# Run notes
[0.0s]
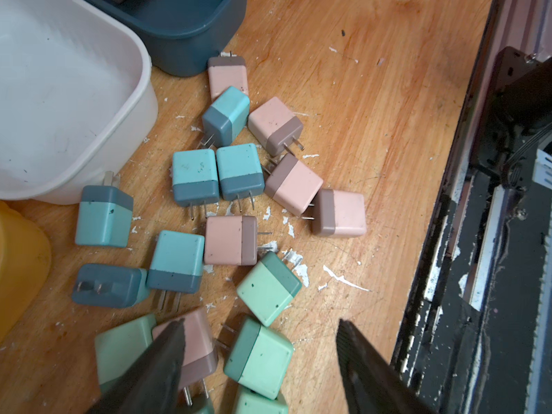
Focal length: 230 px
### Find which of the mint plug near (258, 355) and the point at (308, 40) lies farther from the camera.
The point at (308, 40) is further away.

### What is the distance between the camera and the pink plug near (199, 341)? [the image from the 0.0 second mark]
Roughly 18.0 cm from the viewpoint.

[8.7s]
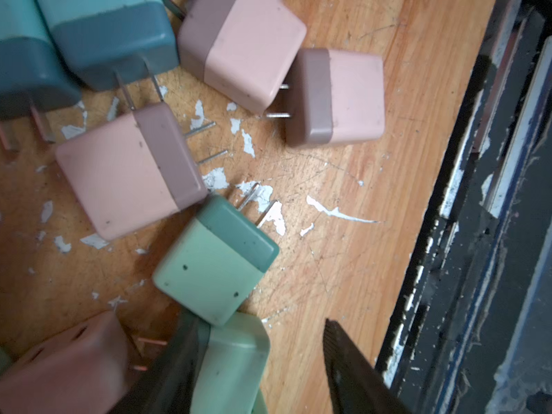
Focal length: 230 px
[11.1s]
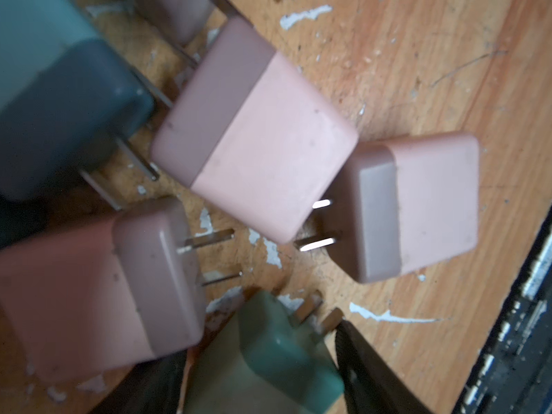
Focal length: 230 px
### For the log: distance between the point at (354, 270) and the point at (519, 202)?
10.4 cm

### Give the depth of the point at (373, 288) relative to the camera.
About 11.2 cm.

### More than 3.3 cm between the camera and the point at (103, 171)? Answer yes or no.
yes

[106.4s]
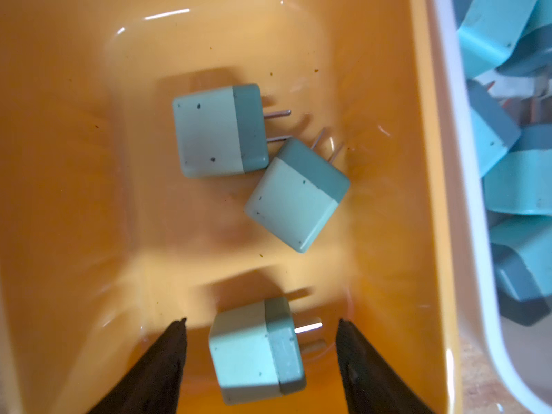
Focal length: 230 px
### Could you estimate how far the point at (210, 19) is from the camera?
13.5 cm.

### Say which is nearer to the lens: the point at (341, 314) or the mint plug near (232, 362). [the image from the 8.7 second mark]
Looks like the mint plug near (232, 362).

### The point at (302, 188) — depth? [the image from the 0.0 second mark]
It's about 22.4 cm away.

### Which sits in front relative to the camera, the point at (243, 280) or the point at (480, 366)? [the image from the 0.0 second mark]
The point at (243, 280) is nearer.

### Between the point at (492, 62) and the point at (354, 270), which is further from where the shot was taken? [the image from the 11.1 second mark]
The more distant is the point at (492, 62).

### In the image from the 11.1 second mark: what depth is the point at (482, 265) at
12.5 cm or so.

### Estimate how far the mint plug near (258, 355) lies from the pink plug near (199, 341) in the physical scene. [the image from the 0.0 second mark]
Close to 4.8 cm.

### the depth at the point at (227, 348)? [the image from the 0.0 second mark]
Depth: 20.2 cm.

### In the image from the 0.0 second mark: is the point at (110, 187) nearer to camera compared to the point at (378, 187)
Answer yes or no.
yes

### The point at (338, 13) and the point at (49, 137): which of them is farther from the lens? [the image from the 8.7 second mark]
The point at (338, 13) is deeper.

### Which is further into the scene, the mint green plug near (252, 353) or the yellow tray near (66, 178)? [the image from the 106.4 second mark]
The mint green plug.

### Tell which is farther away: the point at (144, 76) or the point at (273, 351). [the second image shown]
Probably the point at (273, 351).

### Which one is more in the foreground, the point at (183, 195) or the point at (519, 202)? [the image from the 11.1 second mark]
The nearer one is the point at (183, 195).

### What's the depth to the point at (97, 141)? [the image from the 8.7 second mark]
Maybe 8.1 cm.

